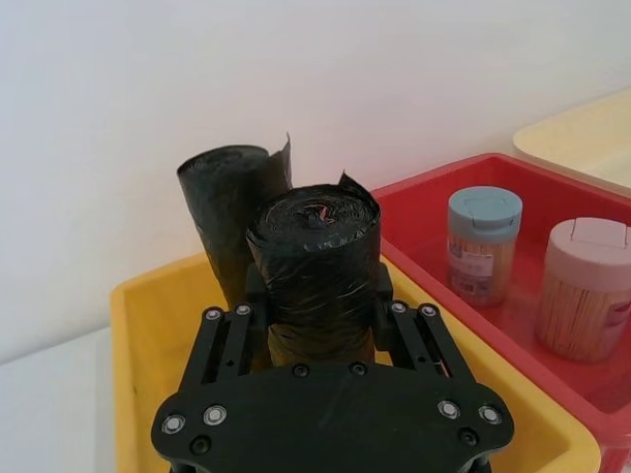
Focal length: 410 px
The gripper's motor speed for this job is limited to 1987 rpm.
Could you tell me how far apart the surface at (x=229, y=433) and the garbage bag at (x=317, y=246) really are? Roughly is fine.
7 cm
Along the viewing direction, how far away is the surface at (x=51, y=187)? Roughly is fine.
30 cm
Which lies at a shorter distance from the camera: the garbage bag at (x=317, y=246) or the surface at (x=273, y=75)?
The garbage bag at (x=317, y=246)
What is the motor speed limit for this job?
1987 rpm
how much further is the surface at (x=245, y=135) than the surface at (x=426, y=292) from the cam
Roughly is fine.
10 cm
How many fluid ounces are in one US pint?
There are 16 US fluid ounces in one US pint.
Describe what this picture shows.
A black gripper is around a roll of black plastic bags above a yellow bin that holds another black roll, beside a red bin containing containers of toothpicks.
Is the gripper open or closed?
The gripper is partly open, with its fingers on either side of a black roll.
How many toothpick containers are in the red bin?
There are two toothpick containers in the red bin.
